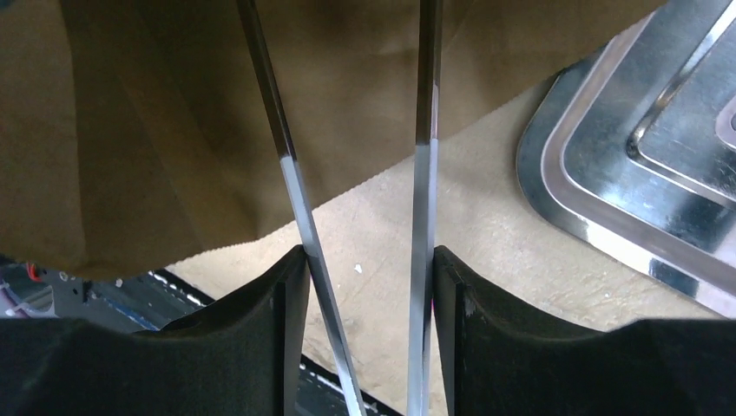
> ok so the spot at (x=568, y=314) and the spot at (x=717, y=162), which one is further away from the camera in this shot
That would be the spot at (x=568, y=314).
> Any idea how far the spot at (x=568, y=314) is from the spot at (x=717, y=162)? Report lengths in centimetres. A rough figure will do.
Just about 10 centimetres.
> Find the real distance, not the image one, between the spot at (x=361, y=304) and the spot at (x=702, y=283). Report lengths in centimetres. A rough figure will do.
Roughly 18 centimetres.
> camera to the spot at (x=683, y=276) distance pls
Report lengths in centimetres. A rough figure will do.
Roughly 17 centimetres.
